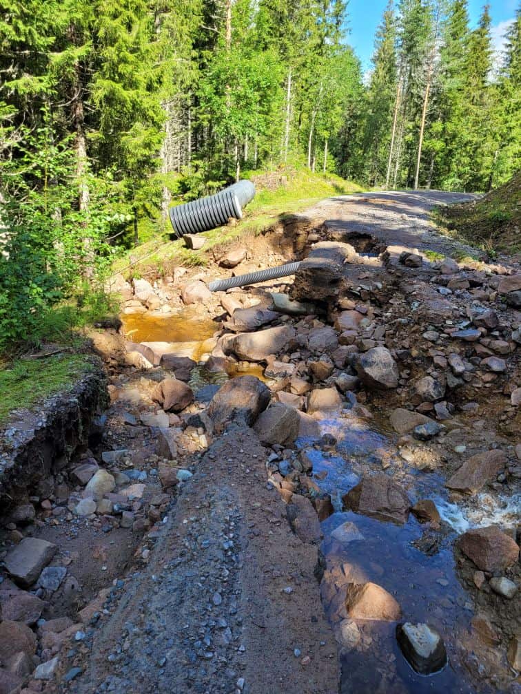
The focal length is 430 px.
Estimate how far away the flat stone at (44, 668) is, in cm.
238.1
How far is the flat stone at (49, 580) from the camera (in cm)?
333.4
